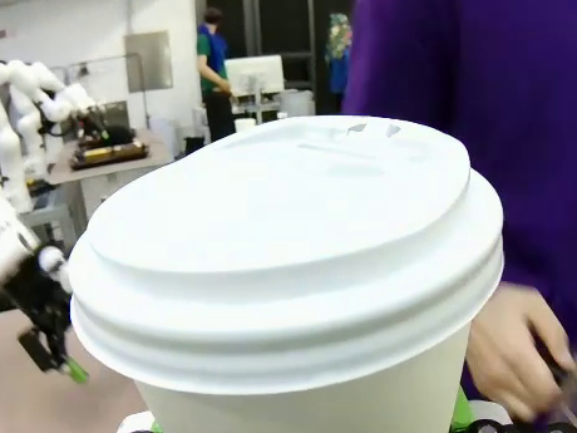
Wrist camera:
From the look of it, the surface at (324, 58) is 6.72 m from the camera.
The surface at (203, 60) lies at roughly 4.06 m from the camera.
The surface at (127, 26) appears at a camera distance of 5.57 m.
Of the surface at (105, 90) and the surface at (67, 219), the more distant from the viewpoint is the surface at (105, 90).
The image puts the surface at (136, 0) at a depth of 5.50 m.
